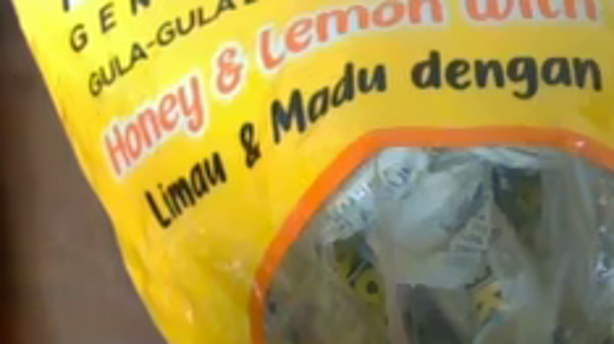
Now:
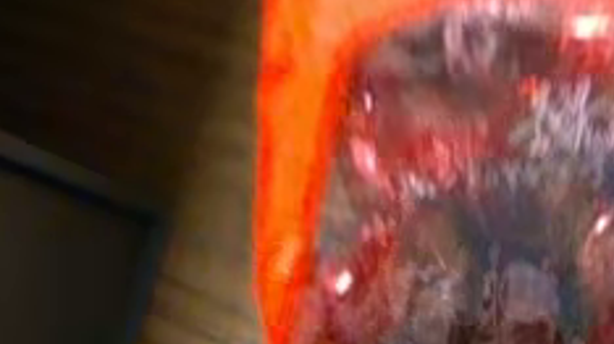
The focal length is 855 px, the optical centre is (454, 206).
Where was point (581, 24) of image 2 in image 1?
out of view
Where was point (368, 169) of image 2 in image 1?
out of view
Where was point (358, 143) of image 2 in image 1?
out of view
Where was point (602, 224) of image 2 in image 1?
out of view
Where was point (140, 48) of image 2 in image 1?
out of view
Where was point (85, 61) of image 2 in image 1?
out of view
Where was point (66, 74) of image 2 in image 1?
out of view
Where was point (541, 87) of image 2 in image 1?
out of view
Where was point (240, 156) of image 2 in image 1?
out of view
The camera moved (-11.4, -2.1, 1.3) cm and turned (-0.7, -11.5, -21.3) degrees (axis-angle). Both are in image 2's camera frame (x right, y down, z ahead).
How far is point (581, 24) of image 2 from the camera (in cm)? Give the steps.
Match in image 1: out of view, so can't triangulate
Depth by eye ~ 11.0 cm
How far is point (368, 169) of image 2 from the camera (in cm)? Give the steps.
Match in image 1: out of view, so can't triangulate
Depth by eye ~ 10.9 cm
